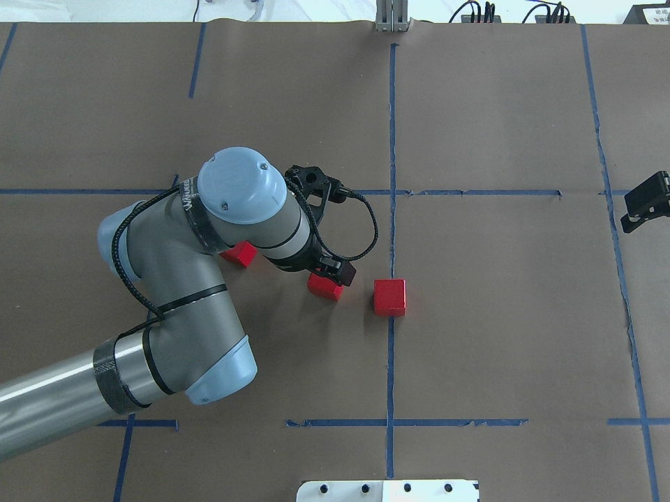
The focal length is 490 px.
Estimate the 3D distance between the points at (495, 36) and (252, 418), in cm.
87.5
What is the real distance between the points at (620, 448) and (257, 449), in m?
0.553
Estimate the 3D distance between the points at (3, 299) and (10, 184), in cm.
22.3
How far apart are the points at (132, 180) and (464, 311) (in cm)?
64.8
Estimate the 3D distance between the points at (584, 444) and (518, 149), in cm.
52.8
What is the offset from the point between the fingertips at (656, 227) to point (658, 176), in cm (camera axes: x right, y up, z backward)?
-4.8, 5.1, 9.7
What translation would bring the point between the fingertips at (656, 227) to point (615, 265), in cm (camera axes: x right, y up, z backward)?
4.5, -5.6, -22.5
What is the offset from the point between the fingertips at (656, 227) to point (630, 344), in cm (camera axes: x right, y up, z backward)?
4.7, -18.4, -17.2
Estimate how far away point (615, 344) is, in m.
0.800
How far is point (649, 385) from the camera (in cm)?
78.2
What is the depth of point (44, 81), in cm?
98.1
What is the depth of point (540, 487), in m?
0.726
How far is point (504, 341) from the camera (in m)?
0.800
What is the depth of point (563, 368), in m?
0.788
